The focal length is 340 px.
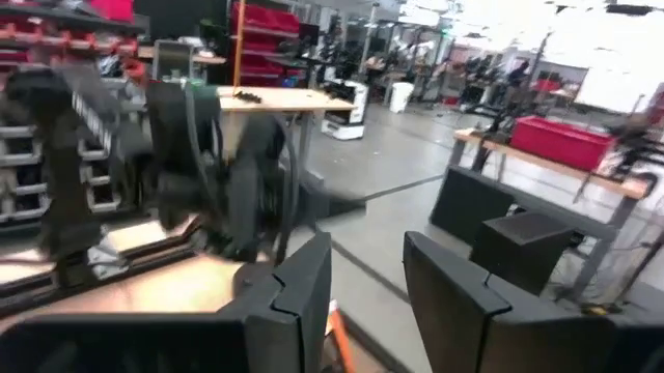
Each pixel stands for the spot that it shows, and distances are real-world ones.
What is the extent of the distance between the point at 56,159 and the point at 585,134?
8.828ft

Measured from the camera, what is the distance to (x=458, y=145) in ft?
8.792

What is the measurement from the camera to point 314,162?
12.377 ft

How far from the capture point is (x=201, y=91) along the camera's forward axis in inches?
12.48

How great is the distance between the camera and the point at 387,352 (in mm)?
615

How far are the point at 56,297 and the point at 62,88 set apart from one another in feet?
1.351

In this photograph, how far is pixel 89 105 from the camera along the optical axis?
39.9 cm

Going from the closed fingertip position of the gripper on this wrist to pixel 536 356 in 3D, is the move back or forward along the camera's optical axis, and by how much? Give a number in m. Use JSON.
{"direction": "back", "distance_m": 0.063}

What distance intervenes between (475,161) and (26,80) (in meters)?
2.847

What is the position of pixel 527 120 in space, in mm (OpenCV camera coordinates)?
(1360, -477, 2334)

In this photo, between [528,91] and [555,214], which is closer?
[555,214]

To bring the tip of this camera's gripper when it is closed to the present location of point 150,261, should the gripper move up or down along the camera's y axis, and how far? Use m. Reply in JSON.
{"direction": "down", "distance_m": 0.139}

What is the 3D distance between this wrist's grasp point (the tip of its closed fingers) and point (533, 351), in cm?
6.5

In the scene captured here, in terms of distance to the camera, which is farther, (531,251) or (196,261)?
(531,251)

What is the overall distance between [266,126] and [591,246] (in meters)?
2.754

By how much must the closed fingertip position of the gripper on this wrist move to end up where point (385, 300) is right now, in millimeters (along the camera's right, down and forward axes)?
(297, 645, 1869)

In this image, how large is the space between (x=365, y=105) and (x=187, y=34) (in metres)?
2.556

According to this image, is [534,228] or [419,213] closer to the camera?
[534,228]

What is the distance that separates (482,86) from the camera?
535.6 cm

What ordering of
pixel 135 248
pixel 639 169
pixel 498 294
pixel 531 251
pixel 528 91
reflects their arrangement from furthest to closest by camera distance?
1. pixel 528 91
2. pixel 639 169
3. pixel 531 251
4. pixel 135 248
5. pixel 498 294

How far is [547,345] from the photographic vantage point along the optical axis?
0.143ft

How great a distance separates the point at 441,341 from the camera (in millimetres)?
77

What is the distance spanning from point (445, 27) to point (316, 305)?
6.338 metres

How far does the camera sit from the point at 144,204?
0.352 metres

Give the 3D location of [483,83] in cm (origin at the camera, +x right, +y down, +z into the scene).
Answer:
(240.6, -168.5, 533.3)

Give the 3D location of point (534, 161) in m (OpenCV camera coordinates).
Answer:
(1.361, -0.187, 2.252)

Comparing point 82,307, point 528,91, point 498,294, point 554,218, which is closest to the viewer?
point 498,294
